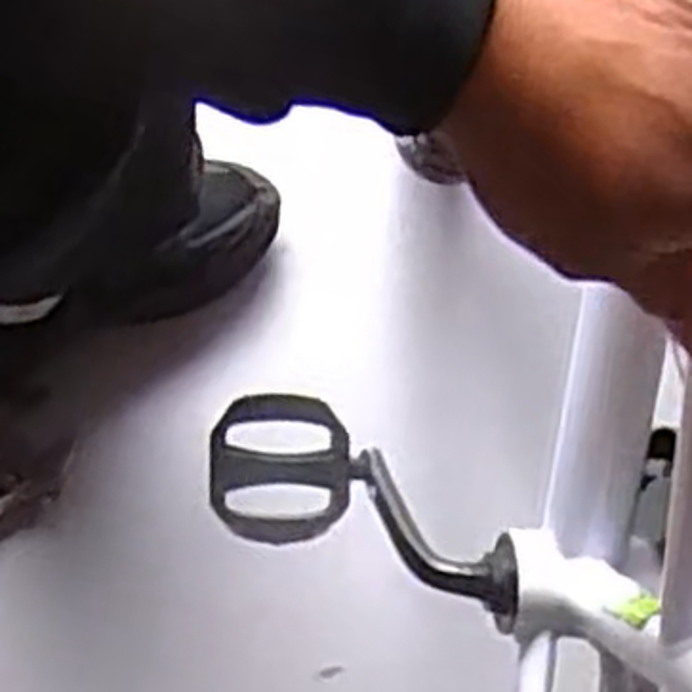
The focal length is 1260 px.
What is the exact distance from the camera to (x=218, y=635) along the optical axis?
837 millimetres

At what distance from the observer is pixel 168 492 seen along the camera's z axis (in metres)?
0.853

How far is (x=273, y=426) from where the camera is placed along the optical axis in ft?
2.245

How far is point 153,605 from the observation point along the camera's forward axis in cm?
83.8

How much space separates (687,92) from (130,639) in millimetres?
579

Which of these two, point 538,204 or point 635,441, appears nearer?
point 538,204

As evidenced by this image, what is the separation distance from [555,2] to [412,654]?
0.540 meters

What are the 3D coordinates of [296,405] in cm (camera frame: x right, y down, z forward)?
(-2.8, 3.2, 68.8)

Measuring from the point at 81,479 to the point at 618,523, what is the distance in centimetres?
38.0

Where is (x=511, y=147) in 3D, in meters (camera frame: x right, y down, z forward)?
(0.049, -0.059, 0.375)

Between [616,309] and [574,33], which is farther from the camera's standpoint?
[616,309]

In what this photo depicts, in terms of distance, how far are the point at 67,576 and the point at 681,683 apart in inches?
19.36

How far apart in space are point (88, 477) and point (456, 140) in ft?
1.741

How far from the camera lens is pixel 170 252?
2.770 feet

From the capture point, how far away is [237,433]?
682 millimetres

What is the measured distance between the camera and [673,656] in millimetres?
445

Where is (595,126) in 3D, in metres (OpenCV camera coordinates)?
(0.072, -0.064, 0.372)

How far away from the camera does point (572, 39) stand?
1.229ft

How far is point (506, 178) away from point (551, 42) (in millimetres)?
42

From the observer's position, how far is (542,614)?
0.575m
